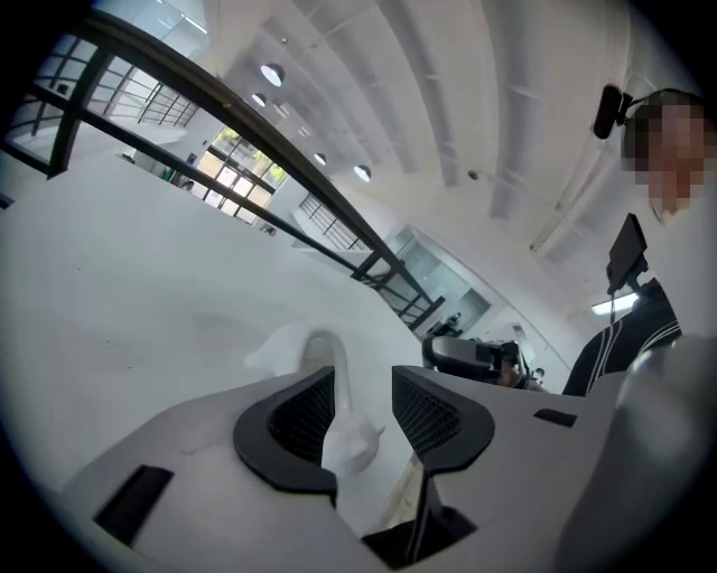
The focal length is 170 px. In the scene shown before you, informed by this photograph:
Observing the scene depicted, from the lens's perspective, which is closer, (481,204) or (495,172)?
(495,172)

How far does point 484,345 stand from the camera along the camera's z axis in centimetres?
19.5

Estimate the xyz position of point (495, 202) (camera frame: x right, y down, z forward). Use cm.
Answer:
(353.5, -222.7, 353.0)

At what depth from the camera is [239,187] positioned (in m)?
5.871

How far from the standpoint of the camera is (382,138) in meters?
4.614

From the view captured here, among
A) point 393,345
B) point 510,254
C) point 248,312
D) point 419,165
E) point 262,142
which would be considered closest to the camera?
point 248,312

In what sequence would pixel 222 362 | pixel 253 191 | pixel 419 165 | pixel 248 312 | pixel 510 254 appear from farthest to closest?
pixel 253 191
pixel 419 165
pixel 510 254
pixel 248 312
pixel 222 362

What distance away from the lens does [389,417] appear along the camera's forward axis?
1.002 feet

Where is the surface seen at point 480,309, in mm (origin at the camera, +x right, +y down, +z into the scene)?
(4476, 904, 5658)

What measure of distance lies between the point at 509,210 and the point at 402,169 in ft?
13.147

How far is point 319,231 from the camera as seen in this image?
693.1cm

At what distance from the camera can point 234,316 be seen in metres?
0.225

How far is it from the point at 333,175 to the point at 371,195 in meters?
2.699

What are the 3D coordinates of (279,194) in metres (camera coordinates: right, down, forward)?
(-3.827, -4.258, 6.839)

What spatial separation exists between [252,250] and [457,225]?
18.162ft

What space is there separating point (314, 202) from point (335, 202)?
749.5 centimetres

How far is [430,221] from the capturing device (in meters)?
5.055

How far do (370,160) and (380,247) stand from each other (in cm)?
720.7

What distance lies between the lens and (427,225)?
507.9 cm

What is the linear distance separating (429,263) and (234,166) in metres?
9.148

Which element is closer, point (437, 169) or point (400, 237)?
point (437, 169)

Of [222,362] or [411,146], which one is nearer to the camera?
[222,362]

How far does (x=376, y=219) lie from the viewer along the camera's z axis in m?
6.177
